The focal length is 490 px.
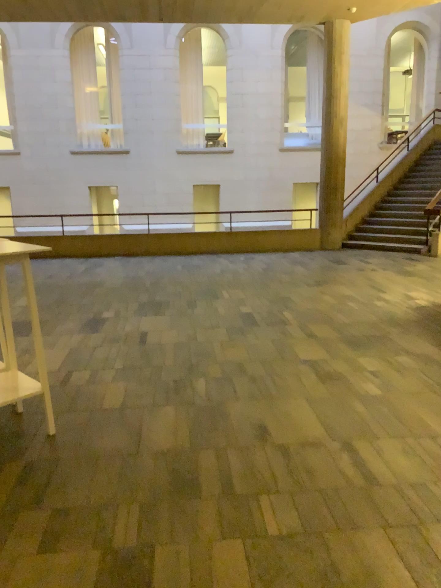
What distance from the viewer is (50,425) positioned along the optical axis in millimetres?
3031

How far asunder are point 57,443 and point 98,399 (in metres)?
0.60

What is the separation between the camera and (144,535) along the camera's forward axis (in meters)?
2.18

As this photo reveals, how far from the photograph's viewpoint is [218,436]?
119 inches

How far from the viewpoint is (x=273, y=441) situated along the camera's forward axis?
9.71 feet

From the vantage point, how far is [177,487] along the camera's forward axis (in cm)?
253

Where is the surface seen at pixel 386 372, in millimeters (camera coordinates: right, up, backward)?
(1342, -682, -3965)

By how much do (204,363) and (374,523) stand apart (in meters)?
2.20

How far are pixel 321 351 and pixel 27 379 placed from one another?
2.50m

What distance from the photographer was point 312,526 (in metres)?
2.22

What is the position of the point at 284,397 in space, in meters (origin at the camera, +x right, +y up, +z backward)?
(0.47, -0.79, -3.54)

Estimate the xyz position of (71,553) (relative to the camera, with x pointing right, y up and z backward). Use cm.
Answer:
(-63, -112, -208)

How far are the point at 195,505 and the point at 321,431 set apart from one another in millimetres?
1022

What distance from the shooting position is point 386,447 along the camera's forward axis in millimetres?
2863

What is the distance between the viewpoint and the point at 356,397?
3.52 m

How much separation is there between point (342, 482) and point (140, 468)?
3.54 feet

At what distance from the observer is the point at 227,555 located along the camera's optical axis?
2.06 m
